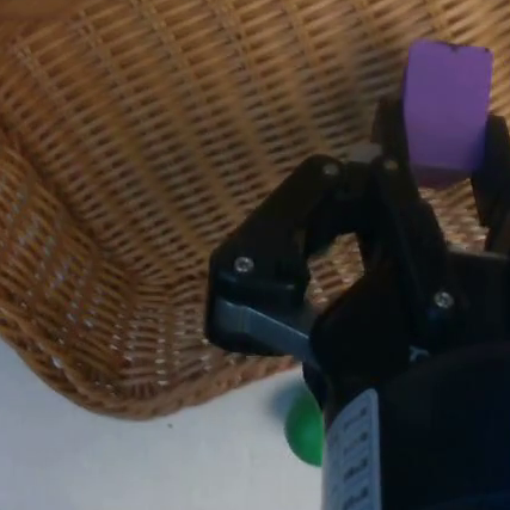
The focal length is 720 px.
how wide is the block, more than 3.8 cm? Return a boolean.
false
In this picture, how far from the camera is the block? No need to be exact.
The camera sees the block at a depth of 22 cm.
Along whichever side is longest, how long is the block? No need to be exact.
The longest visible dimension of the block is 4 cm.
